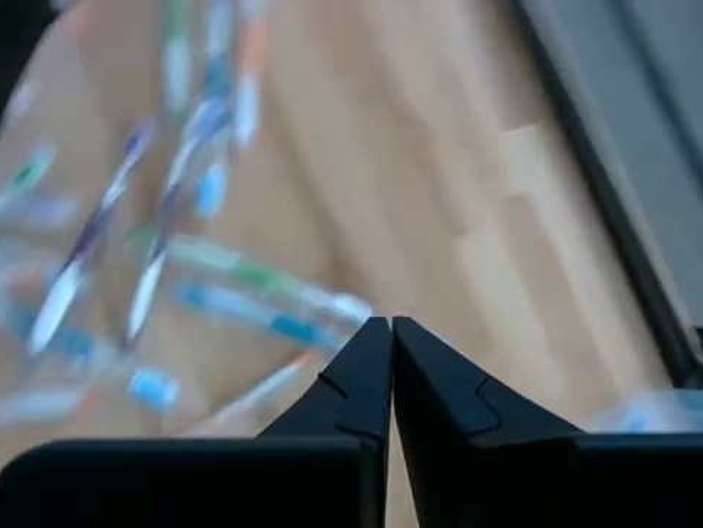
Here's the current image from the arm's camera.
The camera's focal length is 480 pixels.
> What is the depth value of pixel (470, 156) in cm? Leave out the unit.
40.5
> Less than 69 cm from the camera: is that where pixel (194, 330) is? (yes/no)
yes
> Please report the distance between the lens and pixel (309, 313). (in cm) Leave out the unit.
35.2
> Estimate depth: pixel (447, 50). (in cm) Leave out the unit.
41.5
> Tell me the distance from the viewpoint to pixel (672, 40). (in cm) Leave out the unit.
157.3
